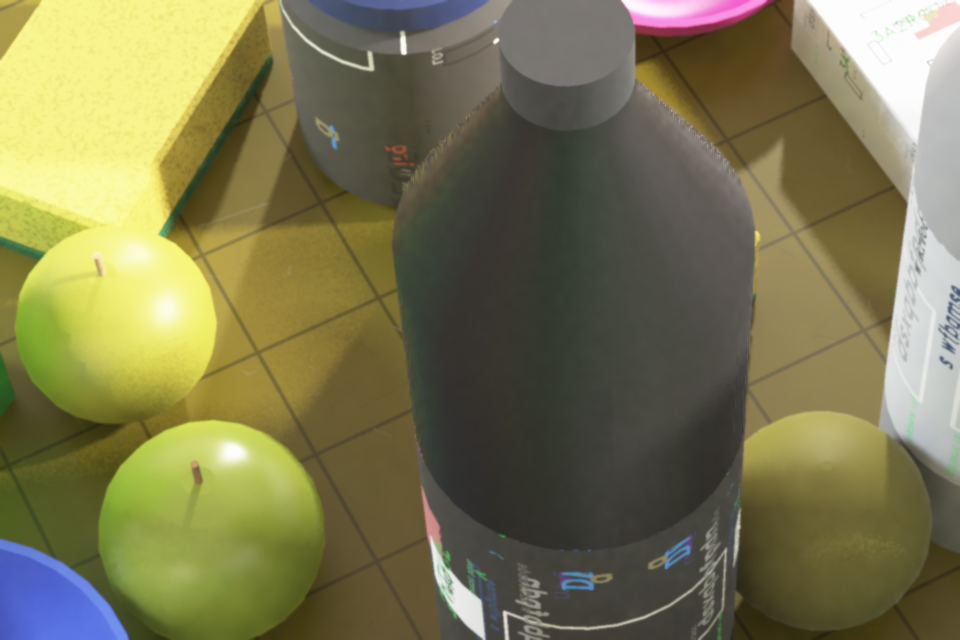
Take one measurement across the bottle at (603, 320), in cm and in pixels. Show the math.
True size ~ 8.5 cm
Endpoints: (401, 320), (750, 320)
Size in pixels = 750 - 401 = 349 px
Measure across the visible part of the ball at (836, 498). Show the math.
True size ~ 6.4 cm
Endpoints: (829, 629), (842, 414)
Size in pixels = sqrt((842 - 829)**2 + (629 - 414)**2) = 215 px
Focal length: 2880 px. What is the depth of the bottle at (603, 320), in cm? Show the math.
Distance = focal length * true size / size in pixels = 2880 * 8.5 / 349 = 70.1 cm
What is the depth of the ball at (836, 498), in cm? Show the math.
Distance = focal length * true size / size in pixels = 2880 * 6.4 / 215 = 85.7 cm
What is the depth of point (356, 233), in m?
0.985
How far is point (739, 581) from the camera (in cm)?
86.6
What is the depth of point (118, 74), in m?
0.980
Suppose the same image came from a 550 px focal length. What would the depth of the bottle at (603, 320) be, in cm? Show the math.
Distance = focal length * true size / size in pixels = 550 * 8.5 / 349 = 13.4 cm
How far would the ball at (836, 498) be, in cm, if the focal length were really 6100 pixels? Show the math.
Distance = focal length * true size / size in pixels = 6100 * 6.4 / 215 = 181.6 cm
